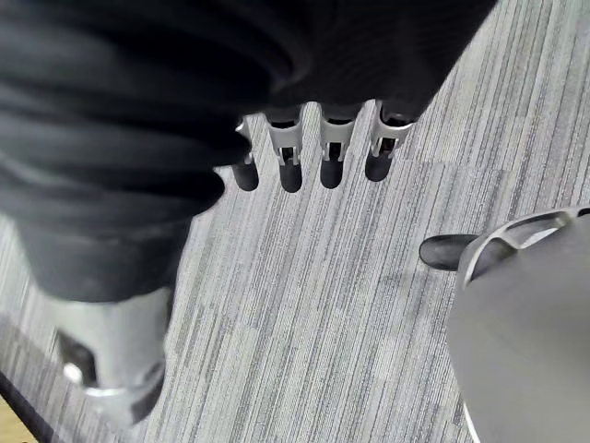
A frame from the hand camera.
How far does point column 520, row 377 sit from point column 86, row 353? Report lengths in mm. Leave out the unit.
Answer:
137
At what distance from the camera does point column 347, row 203 appear? Report lengths in mm. Leave out the unit.
Answer:
594
Please give distance of point column 388, row 101 from point column 237, row 125. Report lengths in mm. Leave out the unit.
Answer:
57
Give me the range from the camera to point column 237, row 125. Report lengths in mm. Leave out the unit.
Answer:
67
What's the range from the camera to point column 227, row 351? Report lengths in mm. Leave out the unit.
Answer:
659
Looking at this photo, what's the depth of point column 86, row 353? Report lengths in mm. Leave out the unit.
Answer:
61
Out of point column 520, row 377 and point column 438, row 64, which is closer in?
Answer:
point column 438, row 64
How far does point column 388, row 101 lie from the point of view of this shot? Report lengths in mm. Leave out the unit.
Answer:
94
